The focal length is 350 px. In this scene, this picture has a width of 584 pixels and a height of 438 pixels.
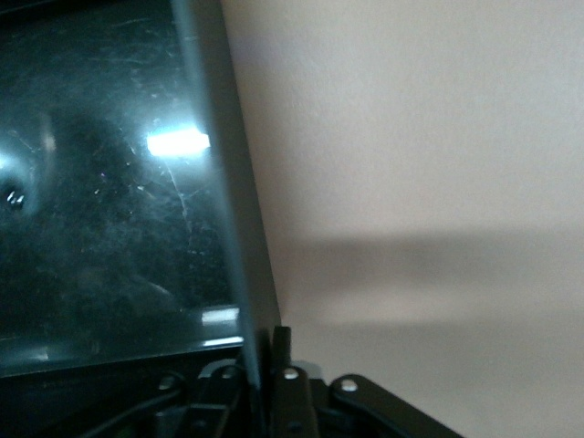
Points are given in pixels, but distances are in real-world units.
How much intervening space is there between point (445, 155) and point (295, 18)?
115 mm

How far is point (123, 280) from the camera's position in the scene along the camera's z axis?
214 mm

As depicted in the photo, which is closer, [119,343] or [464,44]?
[464,44]

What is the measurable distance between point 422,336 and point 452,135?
0.382ft

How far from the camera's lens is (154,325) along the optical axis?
0.21 metres

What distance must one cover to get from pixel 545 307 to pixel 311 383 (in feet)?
0.52

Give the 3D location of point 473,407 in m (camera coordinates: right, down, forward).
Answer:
(0.106, 0.110, 0.206)

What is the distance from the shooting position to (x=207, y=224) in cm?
20.6

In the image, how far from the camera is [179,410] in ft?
0.35

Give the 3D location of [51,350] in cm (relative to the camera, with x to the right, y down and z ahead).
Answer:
(-15.5, 8.3, 22.3)

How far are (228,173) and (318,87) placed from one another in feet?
0.33

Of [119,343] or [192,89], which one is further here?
[119,343]

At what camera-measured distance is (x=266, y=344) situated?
5.33 inches

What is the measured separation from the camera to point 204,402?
3.90 inches

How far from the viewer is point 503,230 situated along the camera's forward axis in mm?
196

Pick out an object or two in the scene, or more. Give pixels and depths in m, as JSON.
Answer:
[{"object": "thin box wall", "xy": [233, 229], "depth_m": 0.122}]

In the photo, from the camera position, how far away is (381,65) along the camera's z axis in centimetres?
19.6
